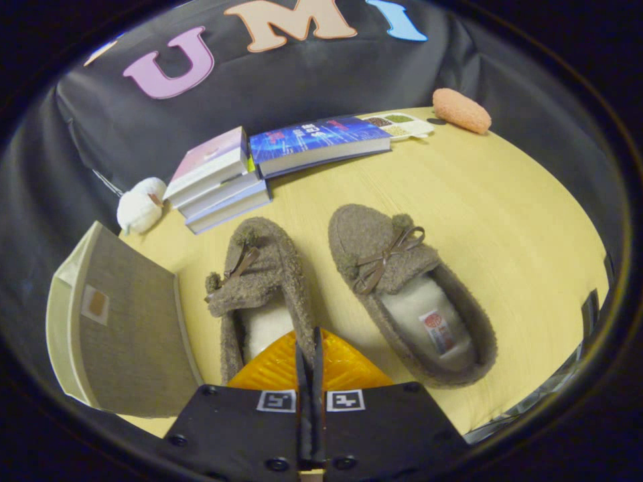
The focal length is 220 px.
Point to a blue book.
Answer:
(319, 144)

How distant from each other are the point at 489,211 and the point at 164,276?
0.524 m

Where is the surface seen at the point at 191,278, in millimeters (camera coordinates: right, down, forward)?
(-213, 70, 311)

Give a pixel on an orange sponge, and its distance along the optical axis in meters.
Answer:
[461, 110], 0.382 meters

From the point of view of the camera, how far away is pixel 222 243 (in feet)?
1.130

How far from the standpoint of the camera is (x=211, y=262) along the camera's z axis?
0.323 metres

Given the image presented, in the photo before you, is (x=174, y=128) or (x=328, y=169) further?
(x=174, y=128)

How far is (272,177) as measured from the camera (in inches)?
16.81

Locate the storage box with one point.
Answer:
(128, 328)

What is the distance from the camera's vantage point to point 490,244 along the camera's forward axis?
23.8cm

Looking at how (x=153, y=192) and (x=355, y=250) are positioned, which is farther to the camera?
(x=153, y=192)

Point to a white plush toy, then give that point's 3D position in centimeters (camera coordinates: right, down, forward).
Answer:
[140, 206], at (-41.8, -9.9, 37.9)

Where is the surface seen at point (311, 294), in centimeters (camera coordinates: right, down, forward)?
(-1.2, 7.4, 25.5)

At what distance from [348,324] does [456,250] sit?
174 mm

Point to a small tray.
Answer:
[403,125]

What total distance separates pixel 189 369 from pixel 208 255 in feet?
0.700

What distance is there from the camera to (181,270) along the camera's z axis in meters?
0.328

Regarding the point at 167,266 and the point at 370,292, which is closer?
the point at 370,292

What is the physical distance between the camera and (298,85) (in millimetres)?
537

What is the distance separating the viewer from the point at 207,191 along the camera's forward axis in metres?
0.331

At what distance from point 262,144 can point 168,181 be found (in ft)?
1.722

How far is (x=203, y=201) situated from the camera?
1.123ft
